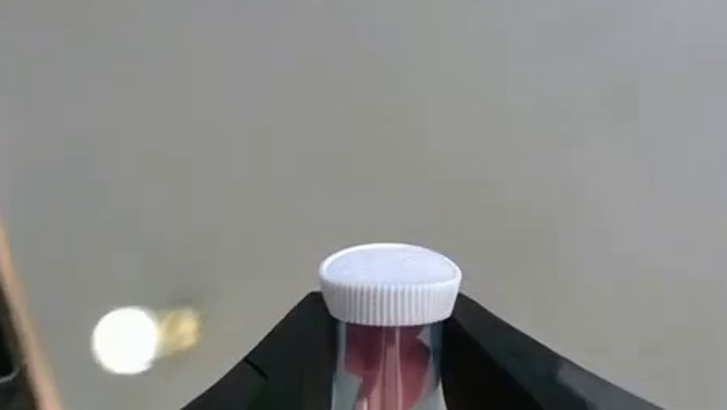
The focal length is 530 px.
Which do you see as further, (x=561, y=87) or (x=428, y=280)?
(x=561, y=87)

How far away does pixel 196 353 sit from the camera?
0.268 metres

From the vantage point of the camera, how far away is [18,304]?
0.916 ft

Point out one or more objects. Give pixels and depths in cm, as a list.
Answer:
- tabletop [611,120]: 26.8 cm

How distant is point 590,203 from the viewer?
0.860 ft

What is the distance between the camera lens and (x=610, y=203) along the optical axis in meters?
0.261

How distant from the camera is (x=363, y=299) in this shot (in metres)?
0.087

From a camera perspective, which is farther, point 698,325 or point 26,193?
point 26,193

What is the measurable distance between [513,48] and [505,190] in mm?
74

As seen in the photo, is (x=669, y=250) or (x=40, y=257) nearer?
(x=669, y=250)

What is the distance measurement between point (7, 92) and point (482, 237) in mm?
278

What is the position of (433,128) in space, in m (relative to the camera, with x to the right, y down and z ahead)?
(0.035, -0.039, 0.275)

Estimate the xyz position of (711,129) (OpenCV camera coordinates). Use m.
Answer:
(0.167, -0.036, 0.263)

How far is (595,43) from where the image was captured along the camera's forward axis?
10.80 inches

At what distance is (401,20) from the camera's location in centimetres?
28.6

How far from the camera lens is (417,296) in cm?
8.8

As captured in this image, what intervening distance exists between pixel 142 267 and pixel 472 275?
0.171 metres

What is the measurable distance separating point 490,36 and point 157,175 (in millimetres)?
189
